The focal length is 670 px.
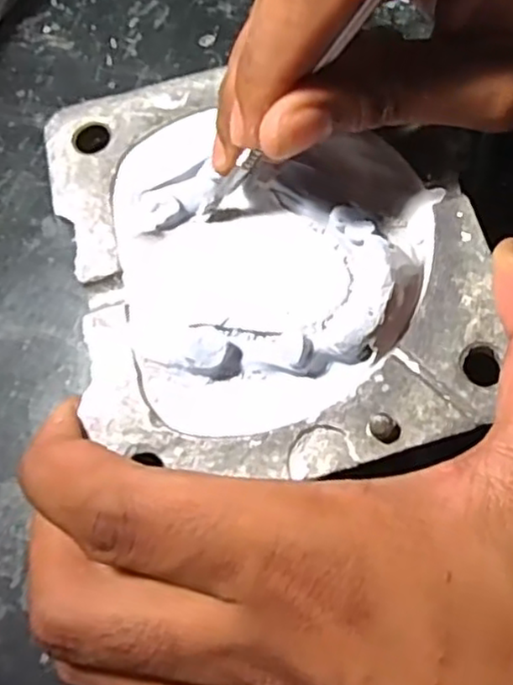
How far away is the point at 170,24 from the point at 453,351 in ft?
0.630

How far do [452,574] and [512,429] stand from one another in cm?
3.4

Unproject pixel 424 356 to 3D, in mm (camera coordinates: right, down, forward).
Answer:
(44, 3, 172)

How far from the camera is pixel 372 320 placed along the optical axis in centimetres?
16.7

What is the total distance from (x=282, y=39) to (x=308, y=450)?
0.322ft

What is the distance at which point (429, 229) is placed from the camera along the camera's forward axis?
0.181 m

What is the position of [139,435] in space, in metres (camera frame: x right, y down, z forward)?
(-0.027, 0.021, 0.183)

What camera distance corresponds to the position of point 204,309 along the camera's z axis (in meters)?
0.195

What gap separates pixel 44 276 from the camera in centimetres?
25.4

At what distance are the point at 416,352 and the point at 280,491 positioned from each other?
5.0 centimetres

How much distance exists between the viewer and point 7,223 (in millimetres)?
264

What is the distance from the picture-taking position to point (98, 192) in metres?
0.205

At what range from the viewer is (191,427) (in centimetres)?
18.2

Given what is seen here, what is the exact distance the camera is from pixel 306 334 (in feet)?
0.598

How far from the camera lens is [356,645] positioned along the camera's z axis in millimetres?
140

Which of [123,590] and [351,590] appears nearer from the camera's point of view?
[351,590]

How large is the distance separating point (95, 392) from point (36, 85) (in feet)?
0.507

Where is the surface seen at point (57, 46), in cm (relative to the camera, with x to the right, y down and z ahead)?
(-8.2, -12.4, 28.4)

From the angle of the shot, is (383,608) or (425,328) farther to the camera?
(425,328)

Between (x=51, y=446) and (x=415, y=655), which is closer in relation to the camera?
(x=415, y=655)

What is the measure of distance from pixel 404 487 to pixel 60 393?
0.421 feet
